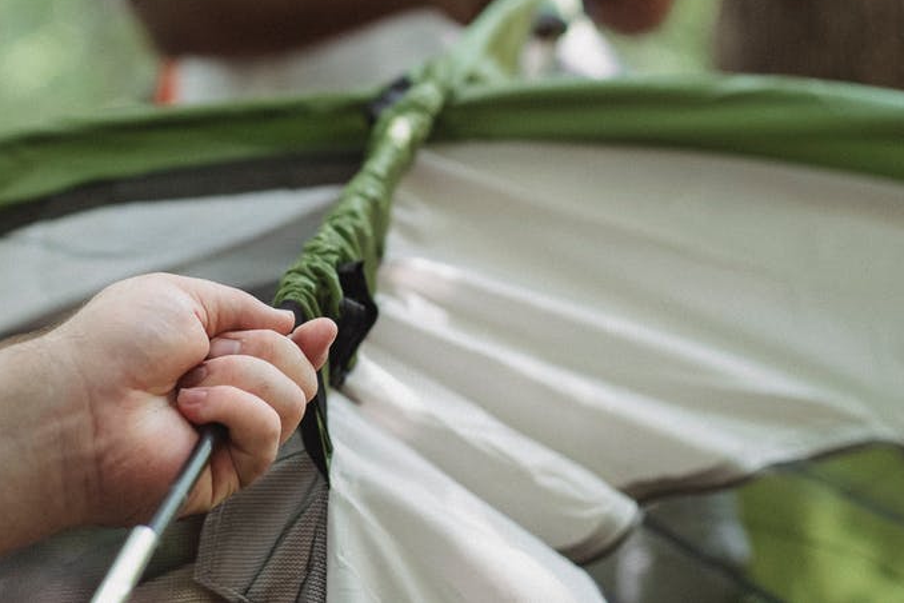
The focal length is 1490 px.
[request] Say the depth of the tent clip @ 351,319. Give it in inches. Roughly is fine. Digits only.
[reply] 22
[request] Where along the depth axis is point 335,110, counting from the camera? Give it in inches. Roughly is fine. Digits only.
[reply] 31
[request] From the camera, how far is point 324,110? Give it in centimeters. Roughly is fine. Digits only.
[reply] 78
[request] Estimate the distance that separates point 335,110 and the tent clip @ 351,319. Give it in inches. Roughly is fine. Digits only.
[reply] 10
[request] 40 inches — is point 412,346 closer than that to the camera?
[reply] yes
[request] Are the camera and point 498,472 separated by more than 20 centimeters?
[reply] yes
